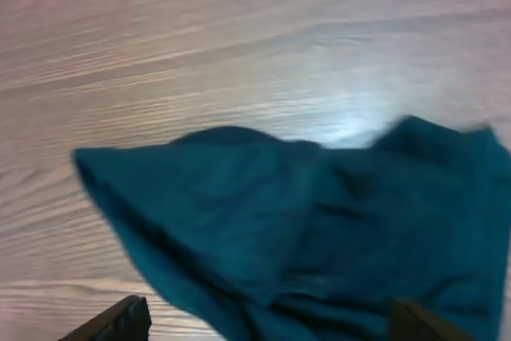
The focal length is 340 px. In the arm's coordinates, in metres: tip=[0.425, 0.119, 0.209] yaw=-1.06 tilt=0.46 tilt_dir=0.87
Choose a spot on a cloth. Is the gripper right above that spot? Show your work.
Cloth: at (281, 233)
Where the gripper would land: (310, 229)
Gap right in the picture ~ -0.024 m
Gap up in the picture ~ -0.004 m
Picture right, in the arm's axes = (cos(yaw), sin(yaw)) = (cos(-1.06), sin(-1.06)) = (0.489, -0.872)
Picture up, in the arm's axes = (-sin(yaw), cos(yaw)) = (0.872, 0.489)
Move = gap right * picture right + gap up * picture up = -0.024 * (0.489, -0.872) + (-0.004) * (0.872, 0.489) = (-0.015, 0.019) m
Target = tip + move = (0.425, 0.119) + (-0.015, 0.019) = (0.410, 0.138) m
Length of the move = sqrt((-0.015)**2 + 0.019**2) = 0.024 m
Lined up (within 0.02 m)? 0.024 >= 0.02, so no
